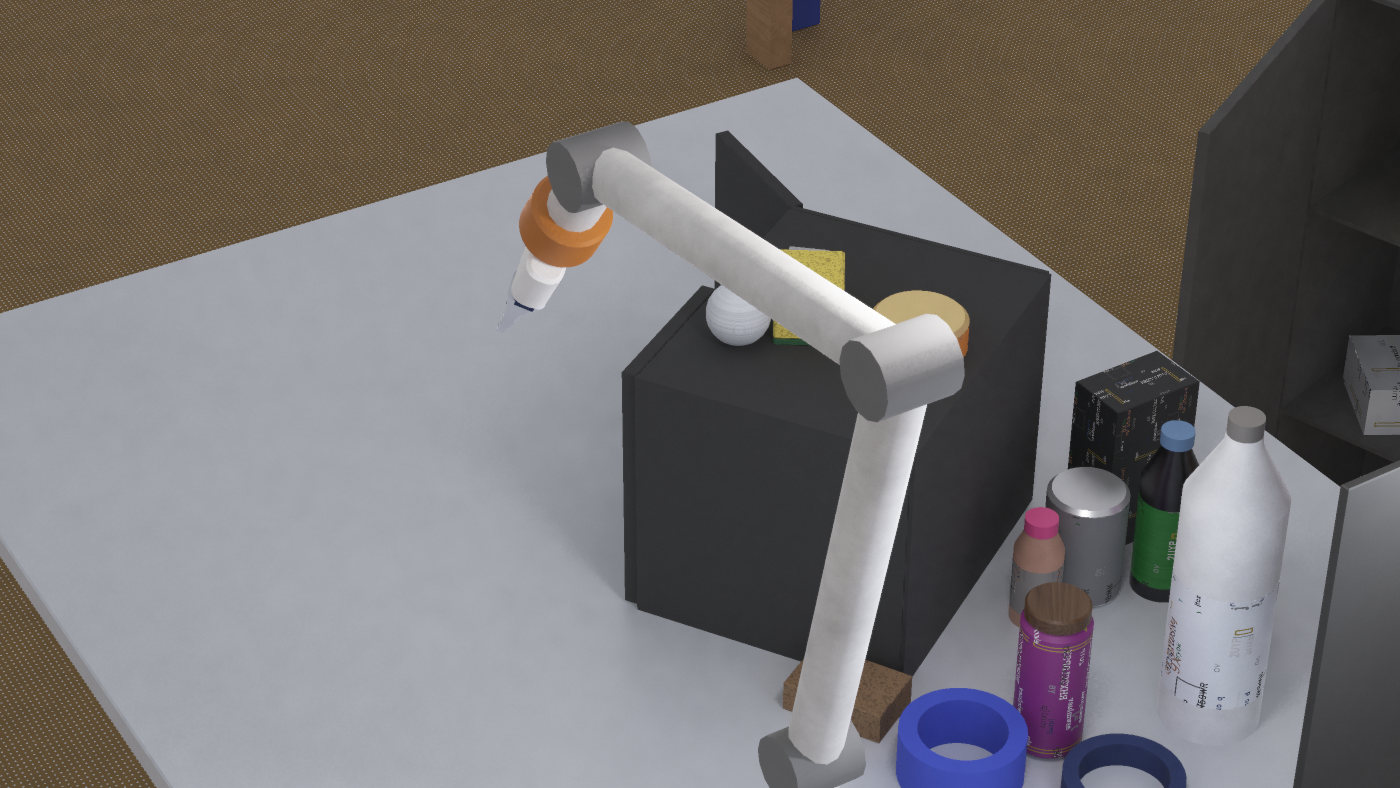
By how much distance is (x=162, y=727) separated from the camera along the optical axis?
8.244ft

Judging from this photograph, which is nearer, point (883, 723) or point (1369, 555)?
point (1369, 555)

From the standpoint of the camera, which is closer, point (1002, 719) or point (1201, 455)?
point (1002, 719)

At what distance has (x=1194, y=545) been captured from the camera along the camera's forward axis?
7.867 ft

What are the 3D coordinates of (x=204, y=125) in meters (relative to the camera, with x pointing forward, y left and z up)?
(5.228, 0.882, 0.478)

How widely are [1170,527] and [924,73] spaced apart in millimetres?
2875

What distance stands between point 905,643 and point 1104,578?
8.62 inches

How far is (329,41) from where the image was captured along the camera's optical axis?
5.491 m

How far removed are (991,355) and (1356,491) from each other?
1.797 ft

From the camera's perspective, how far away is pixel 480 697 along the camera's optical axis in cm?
254.6

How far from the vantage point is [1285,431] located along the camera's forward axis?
13.101 feet

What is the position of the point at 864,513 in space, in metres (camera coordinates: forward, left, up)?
(1.975, -0.111, -0.080)

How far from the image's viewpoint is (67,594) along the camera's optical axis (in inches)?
104.80

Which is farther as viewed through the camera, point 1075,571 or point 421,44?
point 421,44

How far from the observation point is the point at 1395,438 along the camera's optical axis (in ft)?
12.780

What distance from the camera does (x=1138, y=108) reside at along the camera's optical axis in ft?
17.356

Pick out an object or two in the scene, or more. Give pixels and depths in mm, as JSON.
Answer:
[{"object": "ball", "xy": [734, 318], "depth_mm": 2507}]

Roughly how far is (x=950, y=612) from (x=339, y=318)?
774mm
